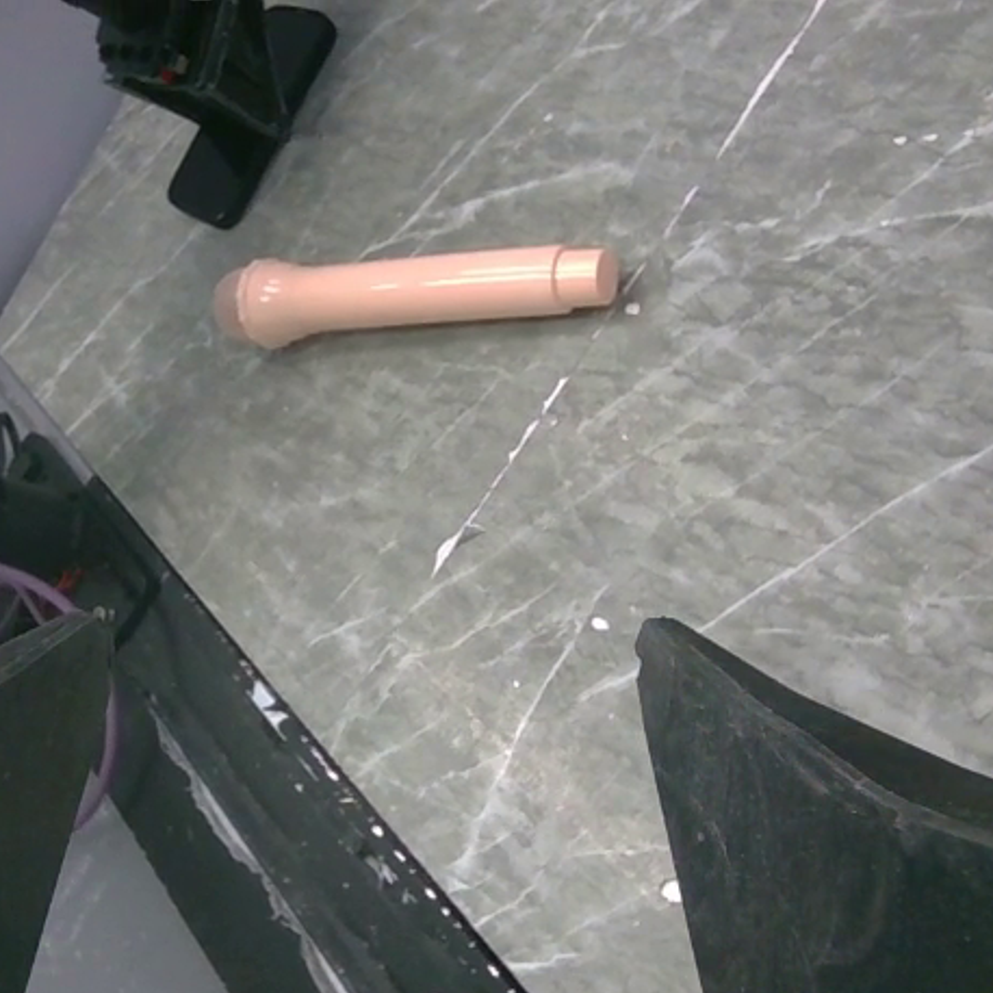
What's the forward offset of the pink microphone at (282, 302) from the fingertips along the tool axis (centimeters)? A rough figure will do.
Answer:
33
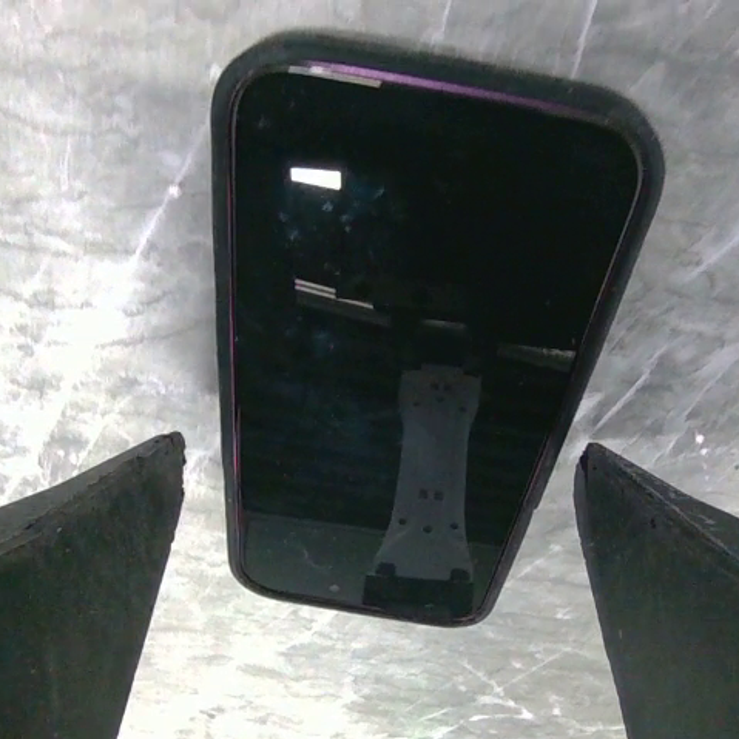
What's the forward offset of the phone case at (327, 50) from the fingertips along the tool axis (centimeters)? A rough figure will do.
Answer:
3
